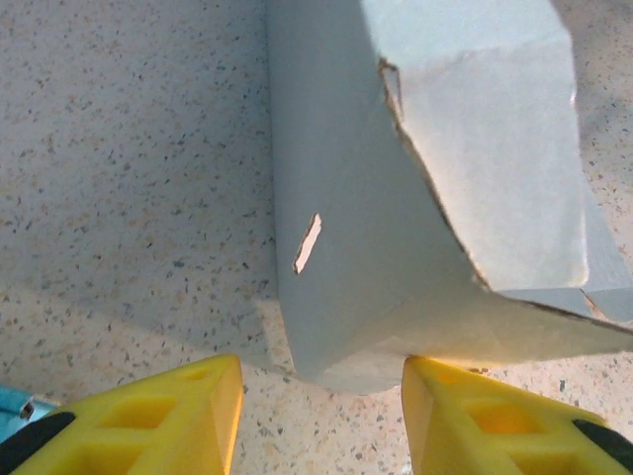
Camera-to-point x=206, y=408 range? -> 0.068 m.
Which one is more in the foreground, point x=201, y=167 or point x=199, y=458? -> The nearer one is point x=199, y=458.
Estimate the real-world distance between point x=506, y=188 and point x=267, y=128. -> Approximately 0.174 m.
